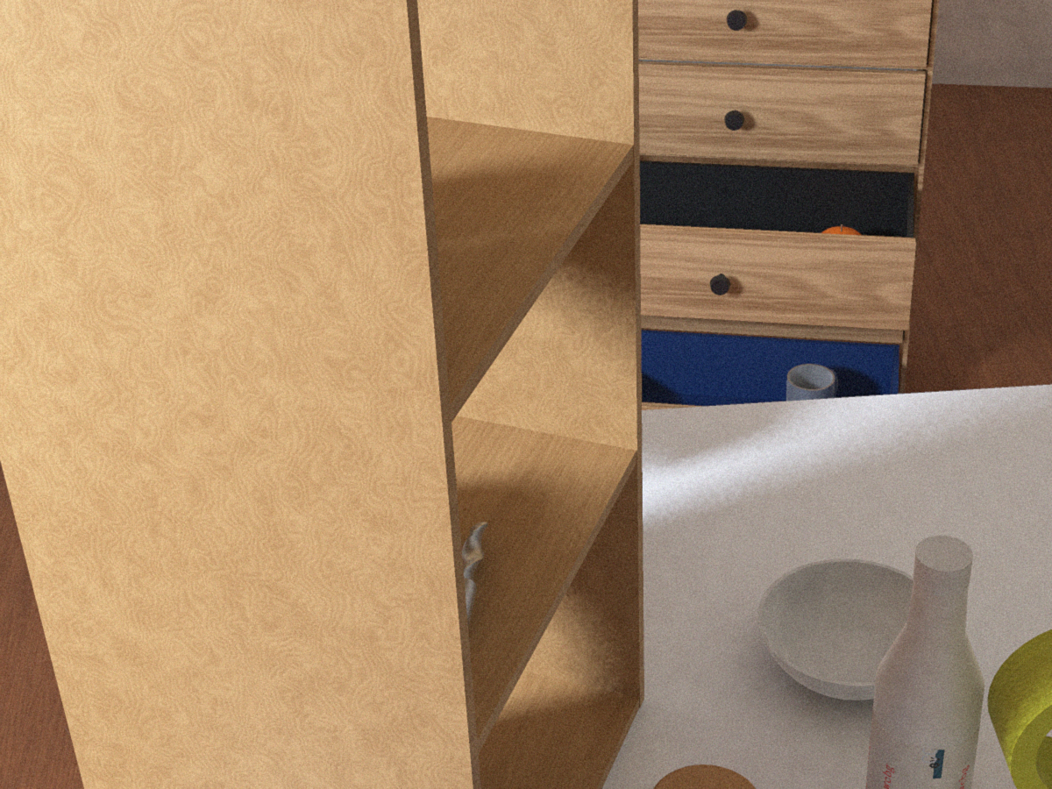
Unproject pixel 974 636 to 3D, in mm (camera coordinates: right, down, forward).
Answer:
(306, 165, 1278)

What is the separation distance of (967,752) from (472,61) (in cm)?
47.2

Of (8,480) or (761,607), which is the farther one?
(761,607)

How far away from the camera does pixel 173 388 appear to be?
0.847 m

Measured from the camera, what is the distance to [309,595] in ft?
2.924

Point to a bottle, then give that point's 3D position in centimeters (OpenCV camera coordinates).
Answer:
(929, 681), at (22.0, 15.7, 102.1)

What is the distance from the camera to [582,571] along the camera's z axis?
118.2cm

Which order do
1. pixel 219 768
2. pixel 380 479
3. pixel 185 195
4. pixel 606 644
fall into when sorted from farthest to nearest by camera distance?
1. pixel 606 644
2. pixel 219 768
3. pixel 380 479
4. pixel 185 195

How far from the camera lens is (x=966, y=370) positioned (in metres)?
2.947

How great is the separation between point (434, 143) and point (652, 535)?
46.8cm

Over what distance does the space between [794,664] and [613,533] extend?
0.512 ft

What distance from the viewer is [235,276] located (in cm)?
79.5

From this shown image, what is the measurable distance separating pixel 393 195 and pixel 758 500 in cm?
72.5

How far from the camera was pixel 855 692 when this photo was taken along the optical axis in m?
1.193

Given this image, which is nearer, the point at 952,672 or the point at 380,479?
the point at 380,479

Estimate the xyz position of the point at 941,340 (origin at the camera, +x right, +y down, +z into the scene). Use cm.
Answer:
(67.1, -8.7, 301.9)

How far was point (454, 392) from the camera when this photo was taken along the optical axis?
2.668 ft

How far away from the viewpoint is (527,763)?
3.883 ft
